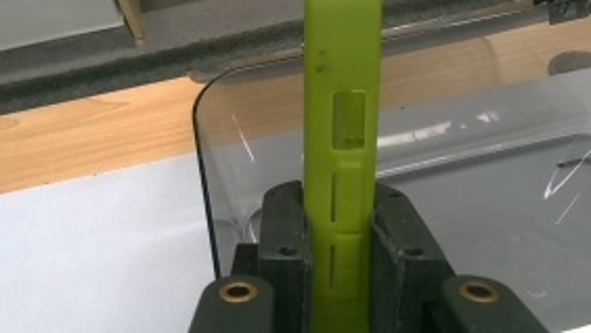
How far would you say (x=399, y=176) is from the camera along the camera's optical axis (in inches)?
10.44

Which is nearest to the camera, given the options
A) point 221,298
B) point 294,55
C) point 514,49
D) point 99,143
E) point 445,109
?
point 221,298

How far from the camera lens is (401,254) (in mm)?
78

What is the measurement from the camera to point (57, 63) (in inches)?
53.87

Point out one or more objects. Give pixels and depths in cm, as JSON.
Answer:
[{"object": "lime-green phone case", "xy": [342, 153], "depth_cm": 9.1}]

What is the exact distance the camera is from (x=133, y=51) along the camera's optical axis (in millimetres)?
1391

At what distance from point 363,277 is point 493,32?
0.508 feet

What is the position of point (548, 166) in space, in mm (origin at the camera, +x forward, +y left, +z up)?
(262, -144, 0)

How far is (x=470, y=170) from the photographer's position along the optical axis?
0.264 metres

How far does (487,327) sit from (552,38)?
7.50 inches

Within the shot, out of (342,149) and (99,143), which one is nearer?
(342,149)

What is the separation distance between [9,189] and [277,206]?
28.1 cm

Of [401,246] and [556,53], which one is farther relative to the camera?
[556,53]

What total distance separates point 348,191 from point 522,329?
40 mm

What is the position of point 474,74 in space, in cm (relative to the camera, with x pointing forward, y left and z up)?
(22.0, -8.5, 4.3)

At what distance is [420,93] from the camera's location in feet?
0.724

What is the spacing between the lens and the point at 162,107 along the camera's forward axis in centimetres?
34.4

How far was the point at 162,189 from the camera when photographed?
10.73 inches
